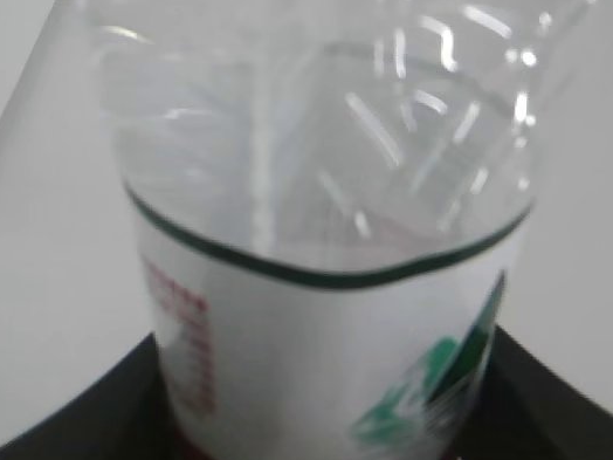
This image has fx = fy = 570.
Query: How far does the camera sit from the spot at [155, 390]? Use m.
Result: 0.089 m.
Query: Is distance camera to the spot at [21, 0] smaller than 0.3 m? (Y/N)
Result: N.
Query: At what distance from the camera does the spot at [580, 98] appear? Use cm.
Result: 43.4 cm.
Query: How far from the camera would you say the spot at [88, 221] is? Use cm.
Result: 47.8 cm.
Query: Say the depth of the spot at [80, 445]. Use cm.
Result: 7.4 cm.
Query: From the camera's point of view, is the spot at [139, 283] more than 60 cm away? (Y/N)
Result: N.
